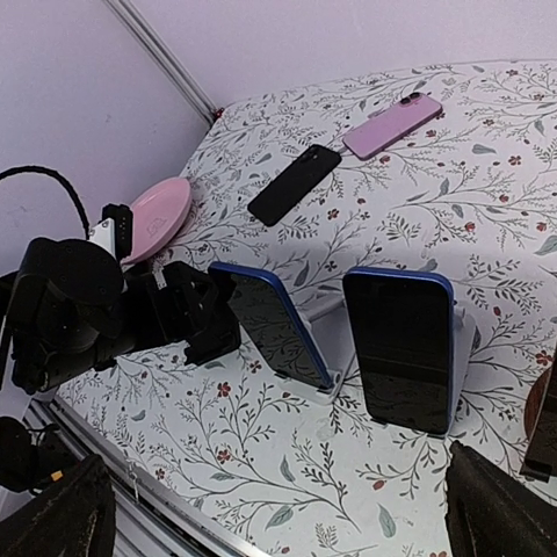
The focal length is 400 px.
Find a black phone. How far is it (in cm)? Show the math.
Pixel: (317, 161)
Edge pixels: (257, 217), (330, 149)
Apparent size = sqrt((330 - 257)^2 + (217 - 149)^2) = 100 px
Real size: about 14.6 cm
Depth = focal length * real size / apparent size = 400 * 14.6 / 100 = 58.4 cm
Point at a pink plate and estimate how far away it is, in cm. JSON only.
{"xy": [160, 209], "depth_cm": 71.2}
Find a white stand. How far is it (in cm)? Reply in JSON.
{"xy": [340, 347], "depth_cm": 38.0}
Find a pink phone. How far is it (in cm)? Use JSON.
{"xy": [416, 109], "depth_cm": 50.5}
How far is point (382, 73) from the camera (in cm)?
60.8
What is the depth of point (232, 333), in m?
0.421
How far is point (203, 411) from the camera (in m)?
0.426
